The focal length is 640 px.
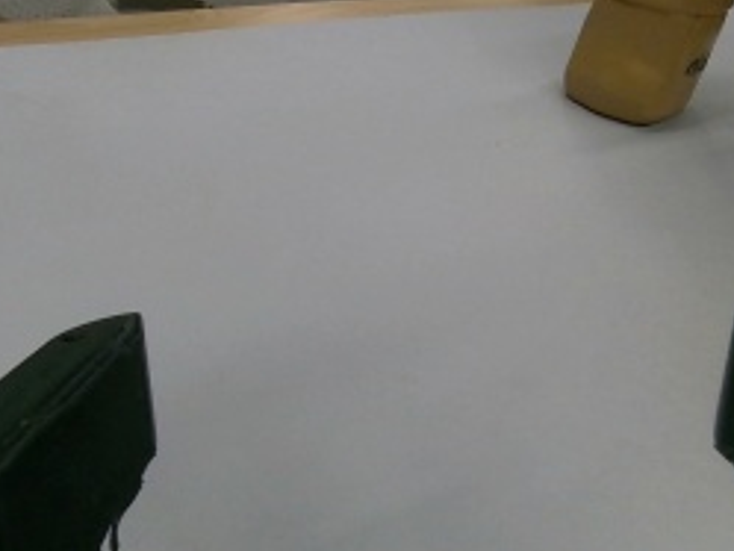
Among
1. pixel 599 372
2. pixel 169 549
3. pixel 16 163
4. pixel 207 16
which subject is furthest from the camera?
pixel 207 16

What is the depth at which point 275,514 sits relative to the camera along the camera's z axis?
16.2cm

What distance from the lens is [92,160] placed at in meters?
0.28

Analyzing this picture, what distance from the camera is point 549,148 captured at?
1.070 feet

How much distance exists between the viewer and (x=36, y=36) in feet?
1.35

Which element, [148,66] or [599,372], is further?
[148,66]

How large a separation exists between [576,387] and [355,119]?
0.19 metres

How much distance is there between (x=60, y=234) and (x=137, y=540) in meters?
0.13

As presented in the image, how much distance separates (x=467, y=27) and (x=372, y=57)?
0.315 feet

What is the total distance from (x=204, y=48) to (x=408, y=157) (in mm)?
157

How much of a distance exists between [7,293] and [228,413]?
0.300ft

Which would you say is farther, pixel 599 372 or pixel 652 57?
pixel 652 57

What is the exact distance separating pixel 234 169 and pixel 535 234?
0.13m

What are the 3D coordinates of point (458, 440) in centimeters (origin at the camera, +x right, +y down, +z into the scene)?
(2.7, 4.8, 18.5)

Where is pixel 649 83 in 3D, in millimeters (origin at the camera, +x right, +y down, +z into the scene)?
(149, -100, 339)

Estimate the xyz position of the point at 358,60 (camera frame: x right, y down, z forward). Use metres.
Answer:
(-0.005, -0.128, 0.386)

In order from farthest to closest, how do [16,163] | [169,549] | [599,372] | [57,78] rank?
1. [57,78]
2. [16,163]
3. [599,372]
4. [169,549]

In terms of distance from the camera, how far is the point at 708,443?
0.632 ft

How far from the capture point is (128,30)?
43.7 centimetres

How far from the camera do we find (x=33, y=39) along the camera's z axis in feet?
1.34

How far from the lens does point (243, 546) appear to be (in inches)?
6.09

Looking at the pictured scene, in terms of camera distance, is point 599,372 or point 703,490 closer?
point 703,490

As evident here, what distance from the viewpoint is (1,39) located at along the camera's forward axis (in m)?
0.40
